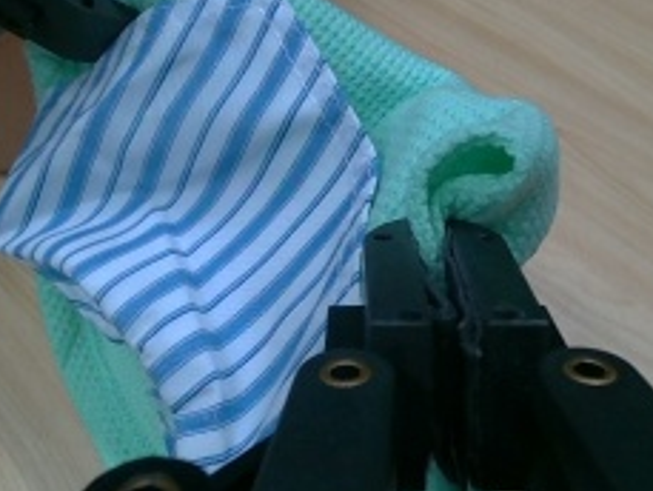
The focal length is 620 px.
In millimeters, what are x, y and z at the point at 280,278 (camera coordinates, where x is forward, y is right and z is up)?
(136, -9, -7)

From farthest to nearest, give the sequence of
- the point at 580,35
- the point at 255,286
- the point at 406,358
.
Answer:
the point at 580,35 → the point at 255,286 → the point at 406,358

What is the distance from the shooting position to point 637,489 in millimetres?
51

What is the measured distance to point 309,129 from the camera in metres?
0.139

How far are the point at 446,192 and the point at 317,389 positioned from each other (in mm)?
60

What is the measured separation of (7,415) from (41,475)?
3.0 centimetres

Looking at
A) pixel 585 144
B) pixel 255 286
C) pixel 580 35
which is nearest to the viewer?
pixel 255 286

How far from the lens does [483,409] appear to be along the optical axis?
7.5 cm

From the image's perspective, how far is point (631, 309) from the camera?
0.256 meters

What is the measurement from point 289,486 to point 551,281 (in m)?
0.235

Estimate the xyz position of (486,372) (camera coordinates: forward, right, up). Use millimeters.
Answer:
(74, 19, -15)

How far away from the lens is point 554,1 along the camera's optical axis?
0.369 m

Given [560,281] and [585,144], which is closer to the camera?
[560,281]

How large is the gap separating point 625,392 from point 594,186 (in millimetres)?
253

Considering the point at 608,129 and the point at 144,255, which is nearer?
the point at 144,255

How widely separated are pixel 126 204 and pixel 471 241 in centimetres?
7.8

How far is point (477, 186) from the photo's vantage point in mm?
114

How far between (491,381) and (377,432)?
0.066ft

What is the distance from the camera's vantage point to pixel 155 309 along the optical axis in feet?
0.424

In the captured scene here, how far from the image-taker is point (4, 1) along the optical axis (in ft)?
0.460

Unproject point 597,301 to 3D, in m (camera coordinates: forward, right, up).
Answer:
(0.259, 0.117, -0.024)

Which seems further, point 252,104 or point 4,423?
point 4,423

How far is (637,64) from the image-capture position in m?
0.335
